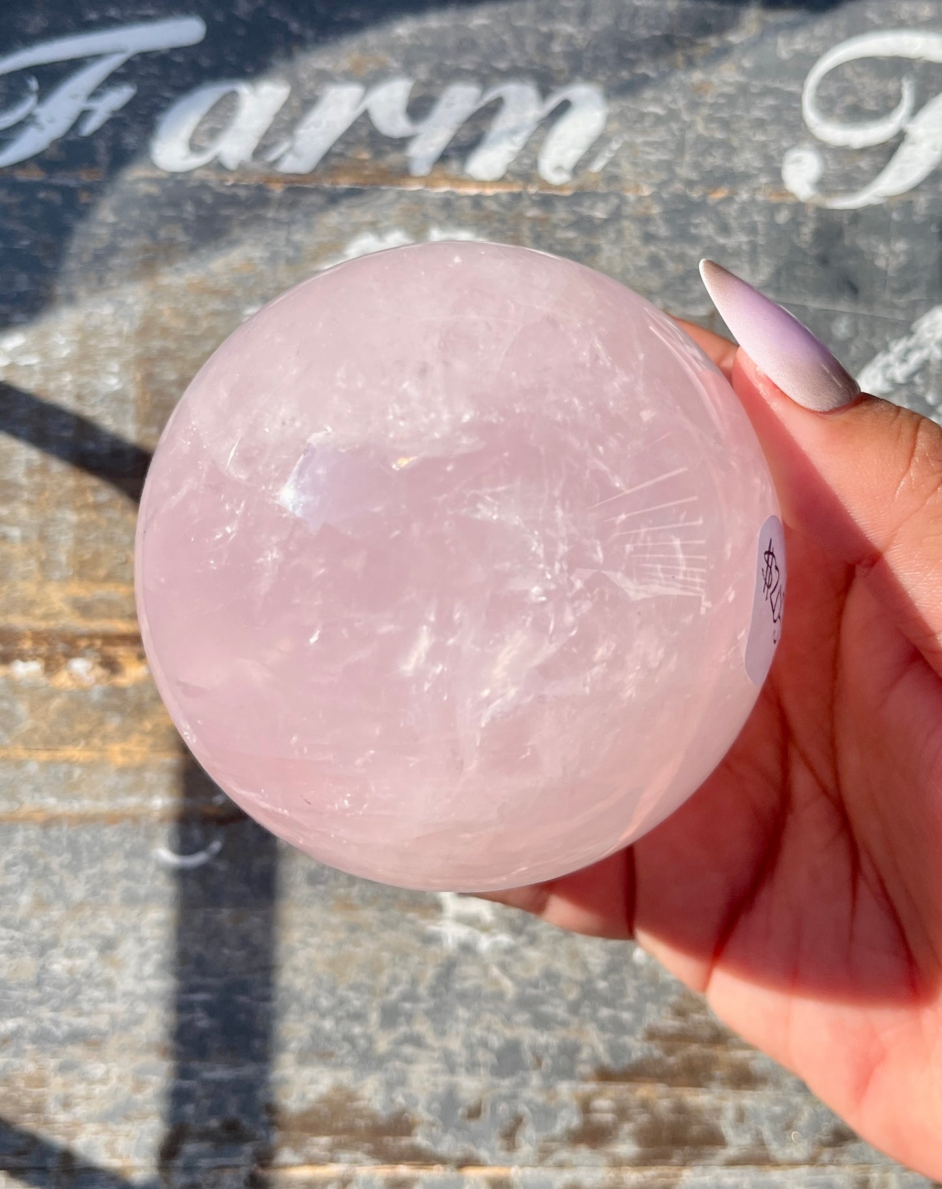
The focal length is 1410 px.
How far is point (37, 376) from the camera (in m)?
0.288
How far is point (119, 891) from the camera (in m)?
0.279
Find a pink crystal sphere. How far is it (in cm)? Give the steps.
Position in the image: (455, 566)
Endpoints: (427, 885), (484, 248)
Span in the image = sqrt((484 - 427)^2 + (885 - 248)^2) = 640 px
Actual span ≈ 8.0 cm
Distance from the camera = focal length * actual span / span in the image = 1410 * 8.0 / 640 = 17.6 cm
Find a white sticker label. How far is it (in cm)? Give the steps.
Position in the image: (766, 601)
Endpoints: (758, 684), (776, 516)
Span in the image = sqrt((776 - 758)^2 + (684 - 516)^2) = 169 px
Actual span ≈ 2.3 cm
Distance from the camera = focal length * actual span / span in the image = 1410 * 2.3 / 169 = 19.2 cm
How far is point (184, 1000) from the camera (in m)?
0.275
